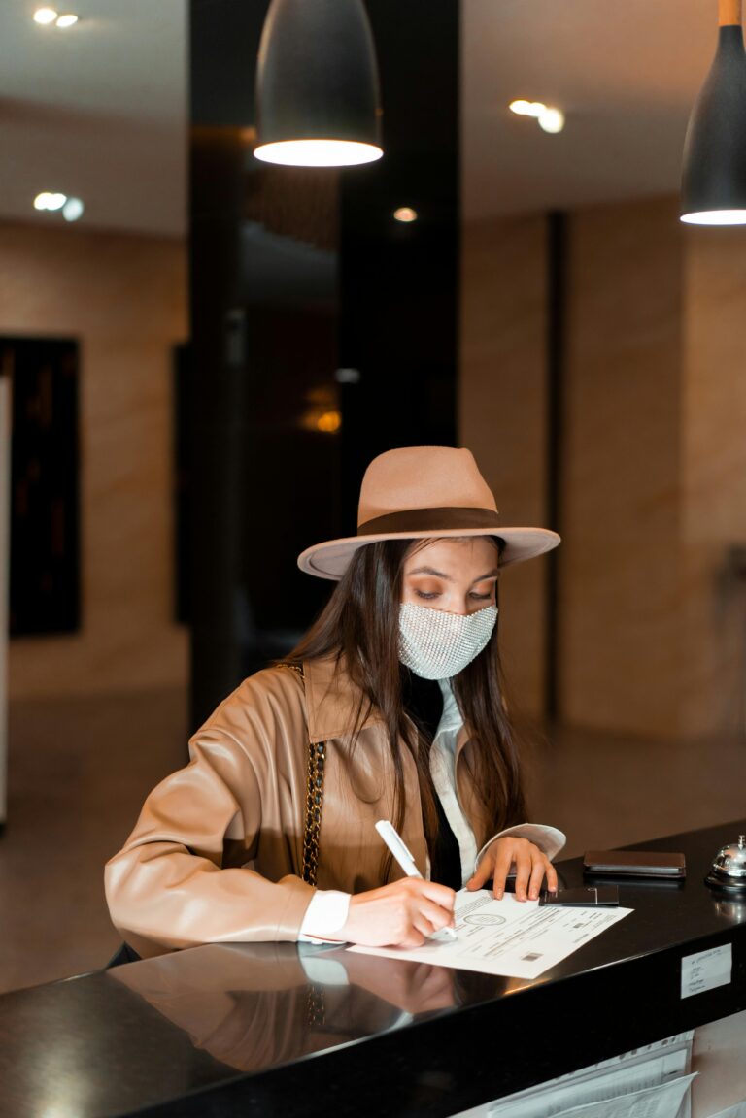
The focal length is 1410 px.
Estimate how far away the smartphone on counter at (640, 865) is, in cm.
215.8
